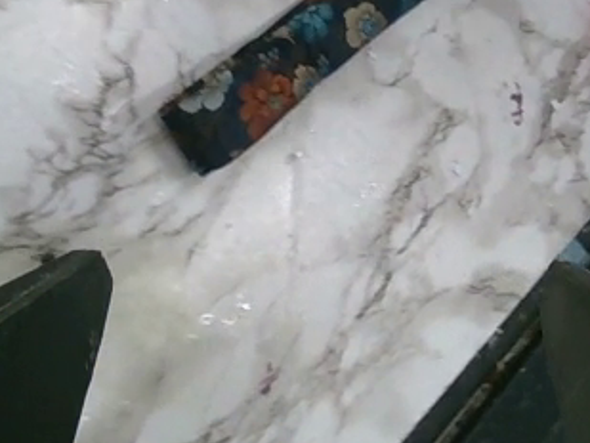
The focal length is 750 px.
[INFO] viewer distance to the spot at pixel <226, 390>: 33.3 centimetres.
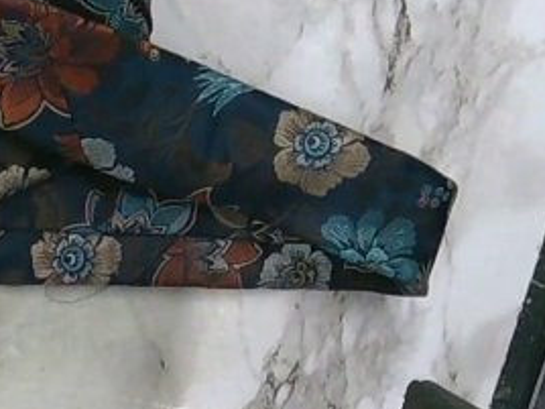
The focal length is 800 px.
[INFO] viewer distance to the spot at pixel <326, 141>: 20.4 centimetres.
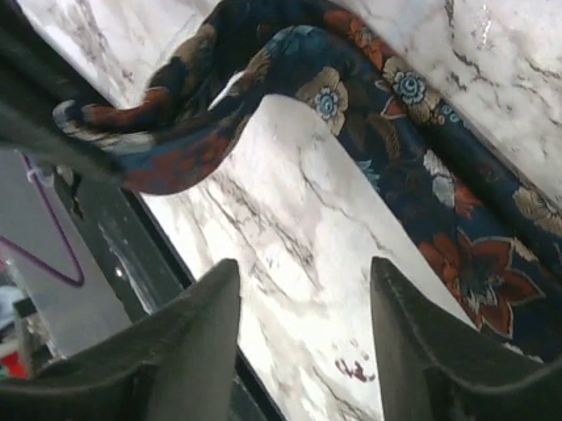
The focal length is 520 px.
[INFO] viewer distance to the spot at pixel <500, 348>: 8.0 centimetres.
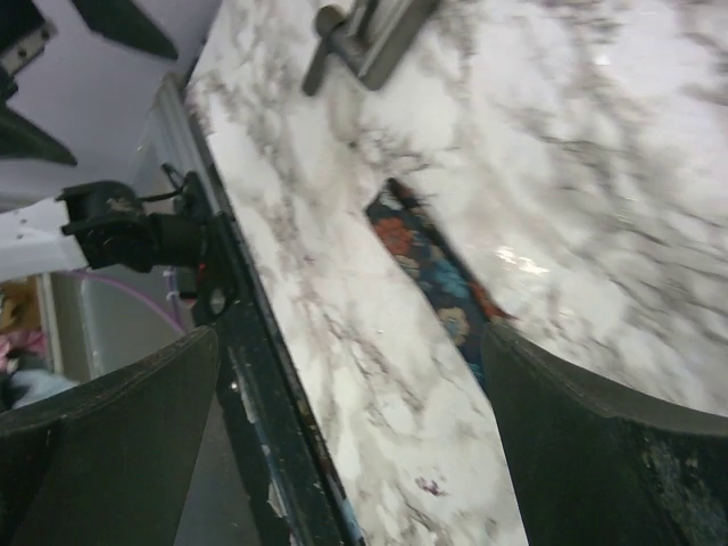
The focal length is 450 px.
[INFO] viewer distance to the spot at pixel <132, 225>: 45.9 centimetres.
